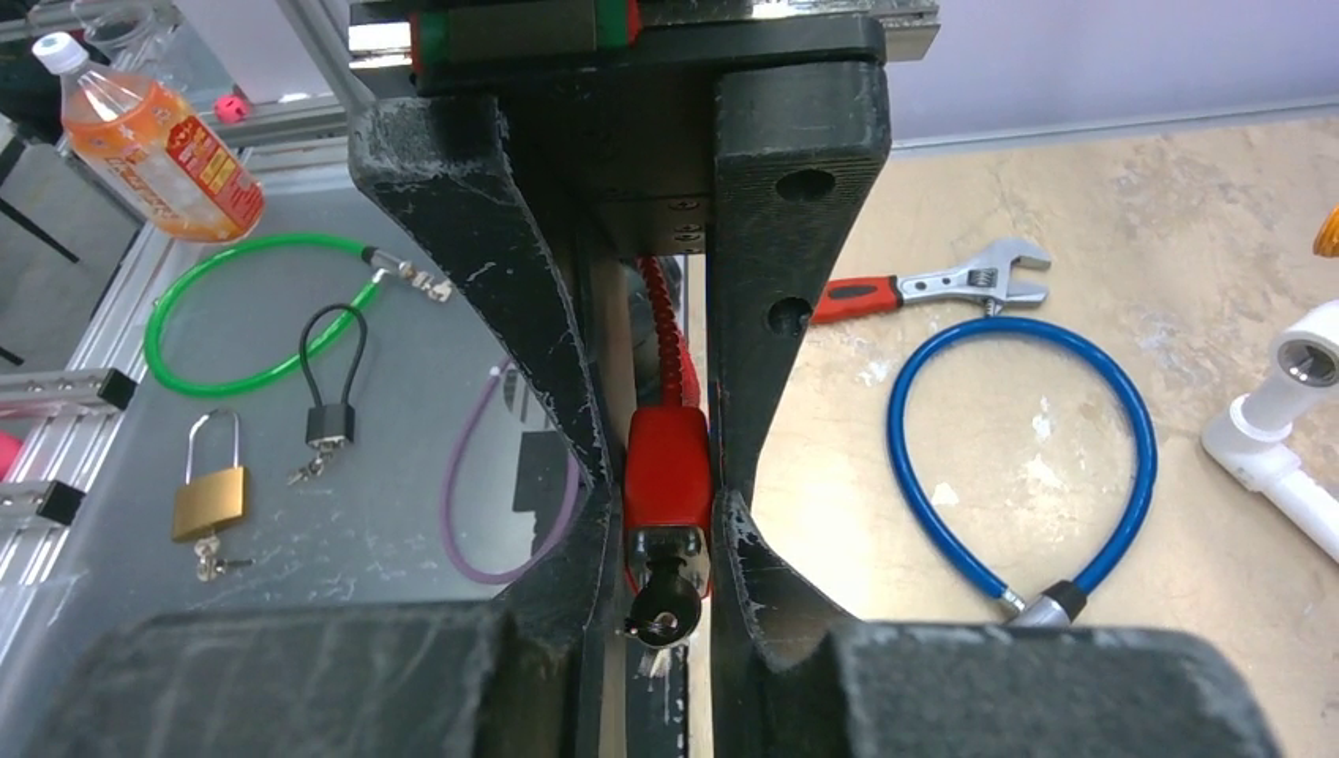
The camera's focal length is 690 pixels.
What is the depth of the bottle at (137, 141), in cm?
62.3
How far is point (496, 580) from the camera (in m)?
0.477
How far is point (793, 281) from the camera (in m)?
0.111
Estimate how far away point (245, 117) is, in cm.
89.8
